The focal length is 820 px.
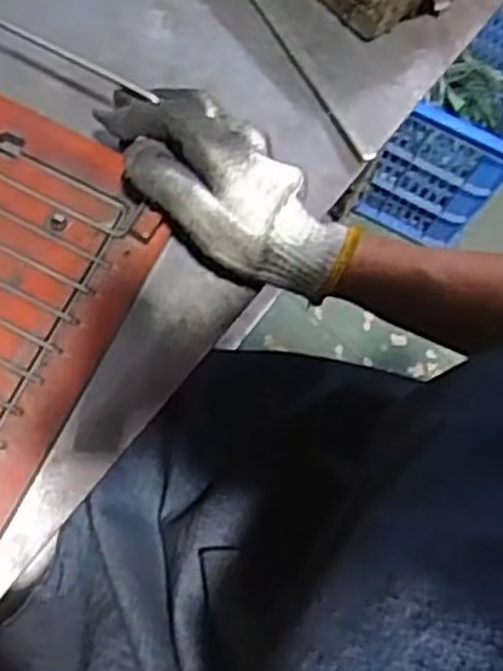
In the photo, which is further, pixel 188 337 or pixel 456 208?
pixel 456 208

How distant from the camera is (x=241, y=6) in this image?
566mm

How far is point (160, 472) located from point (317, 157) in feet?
0.865

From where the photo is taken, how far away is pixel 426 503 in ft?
1.007

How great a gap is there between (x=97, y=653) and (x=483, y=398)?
1.284ft

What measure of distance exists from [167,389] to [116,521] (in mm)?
158

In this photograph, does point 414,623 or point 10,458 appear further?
point 10,458

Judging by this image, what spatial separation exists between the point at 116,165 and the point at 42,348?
0.126 metres

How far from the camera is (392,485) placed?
339 millimetres

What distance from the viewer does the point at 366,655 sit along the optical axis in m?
0.271

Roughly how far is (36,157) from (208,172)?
0.119 m

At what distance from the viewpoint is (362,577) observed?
30.3 centimetres

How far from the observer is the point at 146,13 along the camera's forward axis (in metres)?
0.562

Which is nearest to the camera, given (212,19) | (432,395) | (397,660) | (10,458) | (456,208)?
(397,660)

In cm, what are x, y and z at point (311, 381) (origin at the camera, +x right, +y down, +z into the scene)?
(4.3, 3.3, 61.0)

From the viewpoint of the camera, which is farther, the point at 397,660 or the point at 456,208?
the point at 456,208

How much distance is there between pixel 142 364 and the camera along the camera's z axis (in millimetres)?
484

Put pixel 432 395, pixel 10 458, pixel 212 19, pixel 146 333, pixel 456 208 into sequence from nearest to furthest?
pixel 432 395 < pixel 10 458 < pixel 146 333 < pixel 212 19 < pixel 456 208

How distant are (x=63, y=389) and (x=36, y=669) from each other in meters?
0.284

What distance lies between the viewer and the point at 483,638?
24.2 cm

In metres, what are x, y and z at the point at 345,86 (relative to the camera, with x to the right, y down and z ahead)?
(0.064, -0.173, 0.561)

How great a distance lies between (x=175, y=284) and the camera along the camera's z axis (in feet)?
1.639

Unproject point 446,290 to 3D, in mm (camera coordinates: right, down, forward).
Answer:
(110, -26, 475)
